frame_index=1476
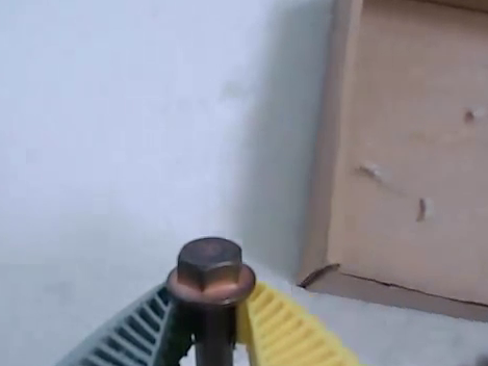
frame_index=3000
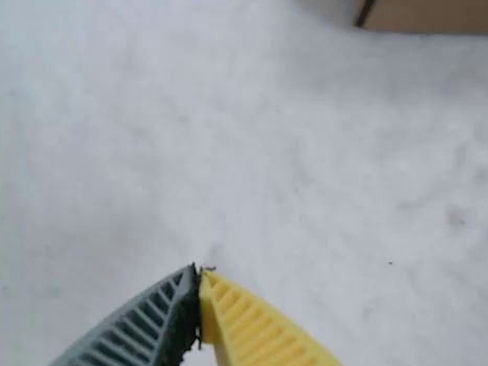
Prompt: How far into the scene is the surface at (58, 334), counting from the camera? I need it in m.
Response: about 0.182 m

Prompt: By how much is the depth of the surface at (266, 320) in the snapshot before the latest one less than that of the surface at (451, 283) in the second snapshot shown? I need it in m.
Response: 0.072 m

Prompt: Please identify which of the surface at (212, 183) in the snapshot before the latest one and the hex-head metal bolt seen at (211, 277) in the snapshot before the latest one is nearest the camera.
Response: the hex-head metal bolt seen at (211, 277) in the snapshot before the latest one

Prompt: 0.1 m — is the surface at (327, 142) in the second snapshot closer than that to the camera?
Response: no

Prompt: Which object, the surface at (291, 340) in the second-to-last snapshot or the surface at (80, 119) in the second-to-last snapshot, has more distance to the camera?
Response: the surface at (80, 119) in the second-to-last snapshot

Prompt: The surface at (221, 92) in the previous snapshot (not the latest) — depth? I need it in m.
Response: about 0.218 m

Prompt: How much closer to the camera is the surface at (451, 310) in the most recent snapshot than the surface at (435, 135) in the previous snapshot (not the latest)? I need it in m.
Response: 0.038 m

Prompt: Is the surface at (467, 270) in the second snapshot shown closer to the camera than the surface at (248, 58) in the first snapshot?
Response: yes

